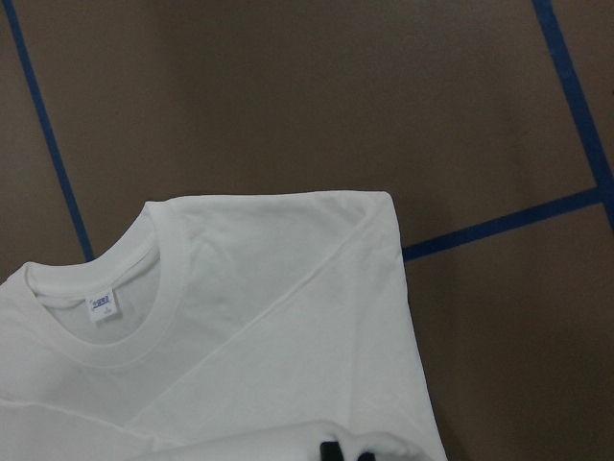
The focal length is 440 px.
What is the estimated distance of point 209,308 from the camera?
36.3 cm

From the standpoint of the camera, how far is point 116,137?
1.239ft

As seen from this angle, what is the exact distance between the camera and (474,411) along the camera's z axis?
1.017 ft

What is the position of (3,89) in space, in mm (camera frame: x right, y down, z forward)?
(-283, -129, 409)

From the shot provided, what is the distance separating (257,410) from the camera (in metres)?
0.354

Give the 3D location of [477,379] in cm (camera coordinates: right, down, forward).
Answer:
(11.7, 10.5, 30.8)

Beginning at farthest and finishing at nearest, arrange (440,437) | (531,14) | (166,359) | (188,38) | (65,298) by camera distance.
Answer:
(65,298), (166,359), (188,38), (440,437), (531,14)

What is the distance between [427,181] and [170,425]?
293mm

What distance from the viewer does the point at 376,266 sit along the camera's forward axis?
12.67 inches

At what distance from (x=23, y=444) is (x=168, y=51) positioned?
0.394 meters

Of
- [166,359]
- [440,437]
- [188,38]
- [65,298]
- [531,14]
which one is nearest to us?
[531,14]

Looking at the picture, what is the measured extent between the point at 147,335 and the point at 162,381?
0.136ft

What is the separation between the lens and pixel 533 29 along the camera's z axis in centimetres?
28.5

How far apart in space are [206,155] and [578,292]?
28.3cm

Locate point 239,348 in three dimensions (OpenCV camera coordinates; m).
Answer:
(-0.055, 0.096, 0.357)

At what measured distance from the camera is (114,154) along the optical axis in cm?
37.9

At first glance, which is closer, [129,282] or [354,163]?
[354,163]

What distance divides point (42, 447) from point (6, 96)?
1.089 ft

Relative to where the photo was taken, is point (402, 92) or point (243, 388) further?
point (243, 388)

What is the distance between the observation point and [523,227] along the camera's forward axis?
0.964 feet

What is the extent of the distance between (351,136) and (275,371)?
189mm

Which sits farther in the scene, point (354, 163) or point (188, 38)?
point (188, 38)

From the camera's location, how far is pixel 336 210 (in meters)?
0.328
